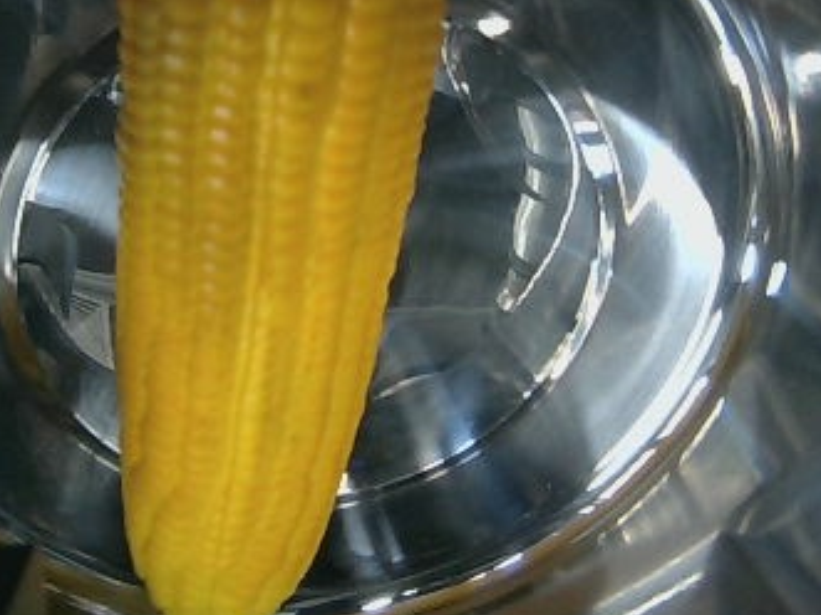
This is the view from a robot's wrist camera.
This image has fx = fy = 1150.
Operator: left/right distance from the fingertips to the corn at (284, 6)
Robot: 0.012 m left, more or less.
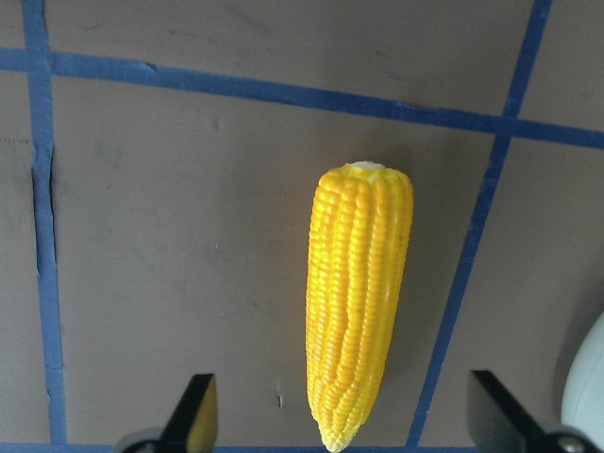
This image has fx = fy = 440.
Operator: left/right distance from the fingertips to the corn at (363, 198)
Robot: 0.015 m right, more or less.
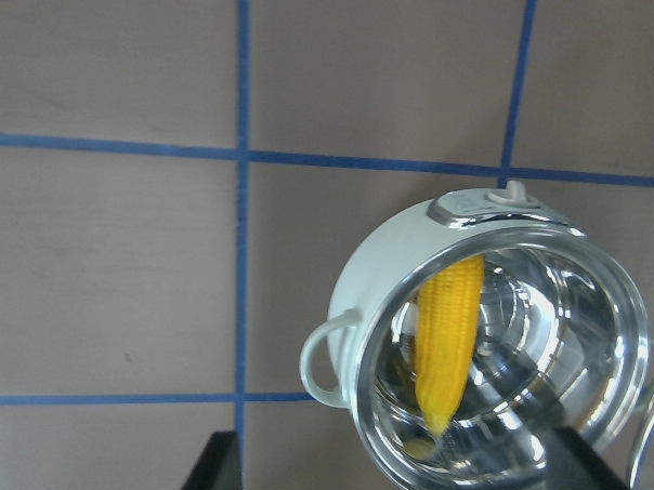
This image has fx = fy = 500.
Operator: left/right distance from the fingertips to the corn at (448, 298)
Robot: 0.066 m right, more or less.
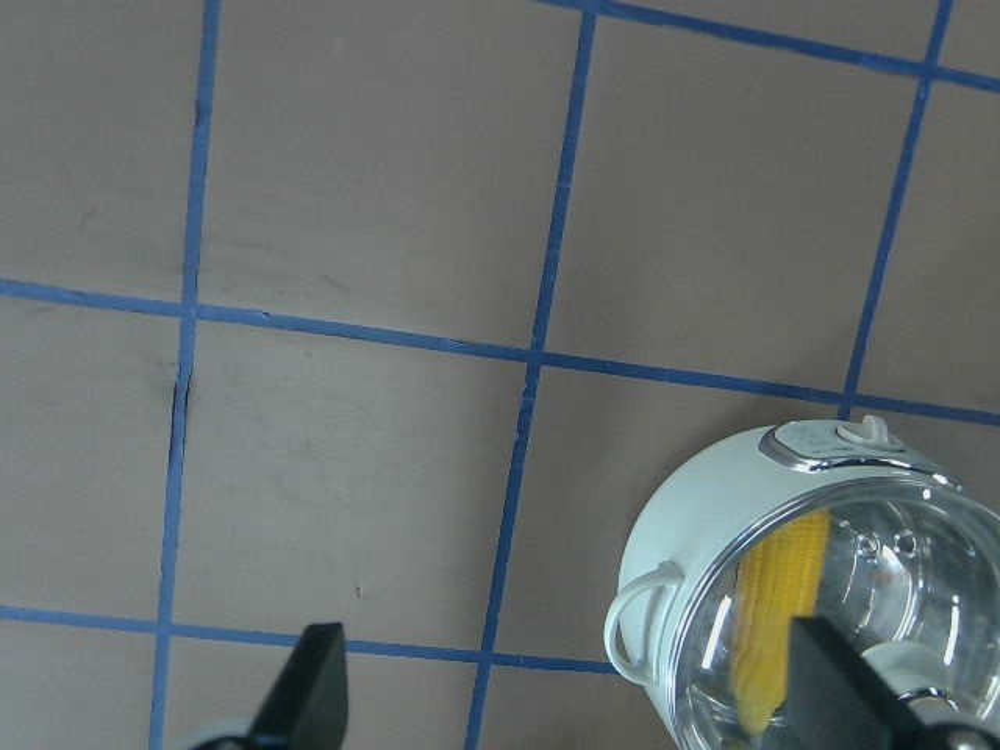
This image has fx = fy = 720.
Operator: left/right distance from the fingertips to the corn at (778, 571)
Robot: 0.164 m right, more or less.
